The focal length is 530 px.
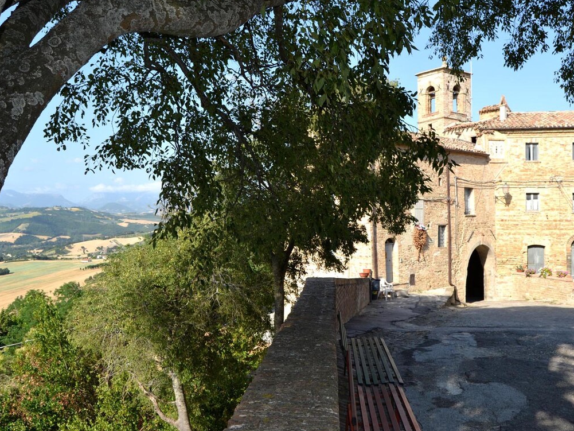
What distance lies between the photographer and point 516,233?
27.6 meters

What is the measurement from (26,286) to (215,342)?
5885 centimetres

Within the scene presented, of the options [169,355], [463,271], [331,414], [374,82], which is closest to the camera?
[331,414]

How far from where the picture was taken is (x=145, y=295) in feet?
43.8

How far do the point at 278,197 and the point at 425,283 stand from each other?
18.3m

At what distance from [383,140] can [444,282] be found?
2118 cm

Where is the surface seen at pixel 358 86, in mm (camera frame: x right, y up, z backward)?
(804, 1446, -5906)

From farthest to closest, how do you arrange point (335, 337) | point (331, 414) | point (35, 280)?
point (35, 280) → point (335, 337) → point (331, 414)

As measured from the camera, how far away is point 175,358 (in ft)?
45.7

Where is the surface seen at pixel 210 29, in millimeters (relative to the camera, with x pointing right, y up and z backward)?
(-575, 1403, -3995)

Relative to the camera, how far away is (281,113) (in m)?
7.37

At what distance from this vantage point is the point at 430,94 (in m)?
34.5

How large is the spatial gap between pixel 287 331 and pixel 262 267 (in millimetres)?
8370

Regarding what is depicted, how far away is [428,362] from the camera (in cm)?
836

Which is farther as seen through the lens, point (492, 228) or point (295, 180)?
point (492, 228)

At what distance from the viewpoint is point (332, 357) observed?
16.4ft

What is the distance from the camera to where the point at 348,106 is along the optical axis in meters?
5.31

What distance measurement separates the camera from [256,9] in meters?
4.38

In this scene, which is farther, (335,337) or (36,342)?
(36,342)

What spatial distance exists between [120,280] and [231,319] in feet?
9.98

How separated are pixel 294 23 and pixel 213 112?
1.89 meters

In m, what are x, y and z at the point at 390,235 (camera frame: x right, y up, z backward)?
(4.45, -0.84, -22.60)
